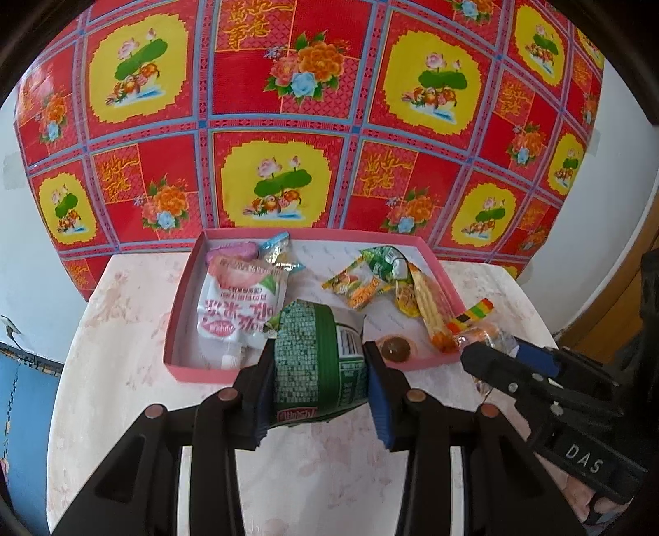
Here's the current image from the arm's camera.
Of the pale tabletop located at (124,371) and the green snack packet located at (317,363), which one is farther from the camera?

The pale tabletop is farther.

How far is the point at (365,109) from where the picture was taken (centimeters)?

It's 20 cm away.

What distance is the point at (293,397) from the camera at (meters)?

Maybe 0.09 m.

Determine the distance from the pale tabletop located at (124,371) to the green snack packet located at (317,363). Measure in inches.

~8 in

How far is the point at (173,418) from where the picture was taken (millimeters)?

Around 65 mm.

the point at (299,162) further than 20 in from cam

Nope

